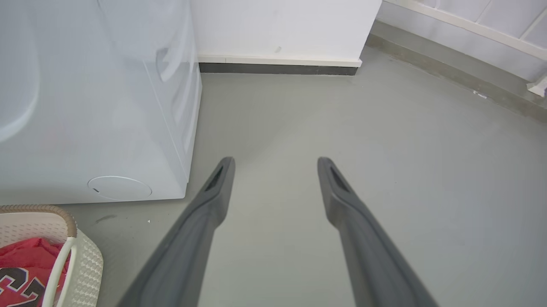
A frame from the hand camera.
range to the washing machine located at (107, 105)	26.6 cm
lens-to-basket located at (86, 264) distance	32.7 cm
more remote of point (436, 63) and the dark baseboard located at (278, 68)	point (436, 63)
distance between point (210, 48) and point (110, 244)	72.2 cm
